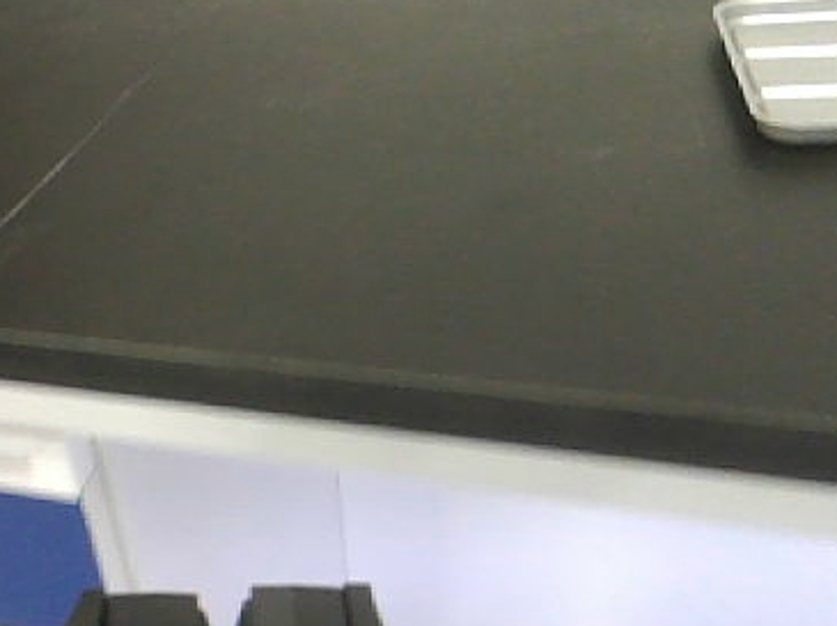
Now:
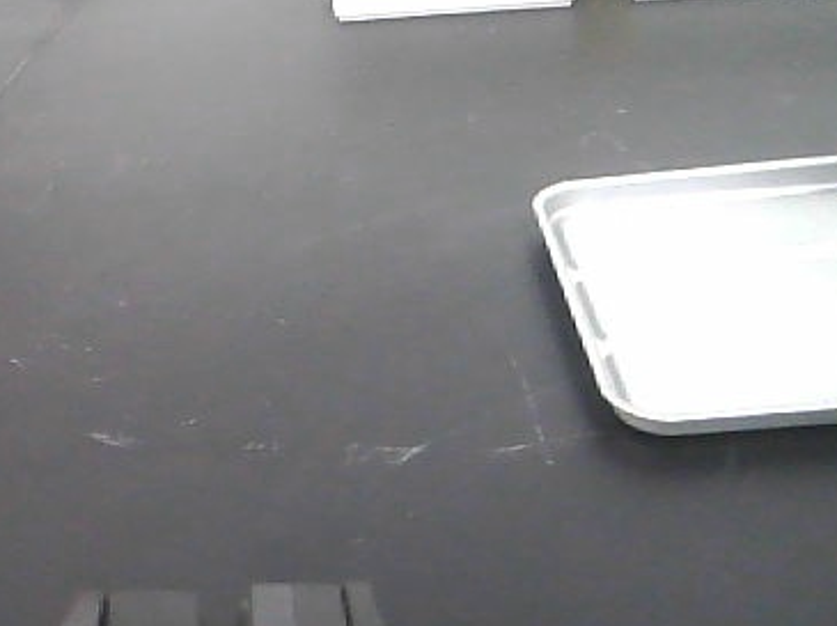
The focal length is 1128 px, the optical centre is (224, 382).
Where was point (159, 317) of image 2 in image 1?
[412, 81]
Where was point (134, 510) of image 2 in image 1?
[398, 179]
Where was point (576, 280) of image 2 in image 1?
[743, 58]
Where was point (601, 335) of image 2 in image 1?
[758, 89]
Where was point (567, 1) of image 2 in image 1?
out of view
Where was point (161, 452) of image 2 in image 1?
[416, 151]
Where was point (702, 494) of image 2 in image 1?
[815, 175]
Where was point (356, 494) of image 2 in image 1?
[560, 173]
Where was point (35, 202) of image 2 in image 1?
[311, 16]
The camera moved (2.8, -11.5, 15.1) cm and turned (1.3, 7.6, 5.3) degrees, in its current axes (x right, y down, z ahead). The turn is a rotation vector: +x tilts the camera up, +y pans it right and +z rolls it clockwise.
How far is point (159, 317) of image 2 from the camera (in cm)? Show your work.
Same point in image 1: (412, 81)
Lens distortion: small
Corrected for the turn = (412, 81) rotated by (-1.3, -7.6, -5.3) degrees = (233, 103)
Shift in y = 103 − 317 = -214 px
Pixels from centre = 103 − 382 = -279 px
Depth = (focal length × move down − pixels from centre × move ahead) / shift = (1128 × (-11.5) − (-279) × 15.1) / (-214) = (-12972 − (-4212.9)) / (-214) = -8759.1 / (-214) = 40.9 cm
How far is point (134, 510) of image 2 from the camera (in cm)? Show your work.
Same point in image 1: (398, 179)
Lens distortion: small
Corrected for the turn = (398, 179) rotated by (-1.3, -7.6, -5.3) degrees = (229, 199)
Shift in y = 199 − 510 = -311 px
Pixels from centre = 199 − 382 = -183 px
Depth = (focal length × move down − pixels from centre × move ahead) / shift = (1128 × (-11.5) − (-183) × 15.1) / (-311) = (-12972 − (-2763.3)) / (-311) = -10208.7 / (-311) = 32.8 cm
